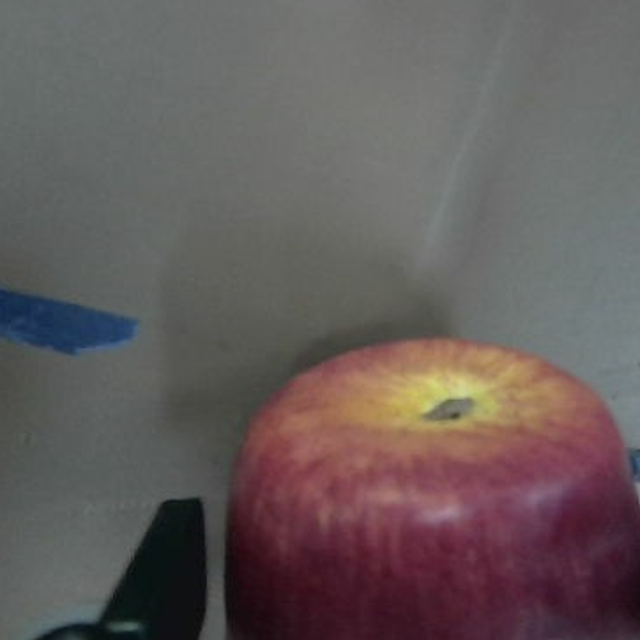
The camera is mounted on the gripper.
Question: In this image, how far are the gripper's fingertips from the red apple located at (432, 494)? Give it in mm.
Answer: Roughly 49 millimetres.

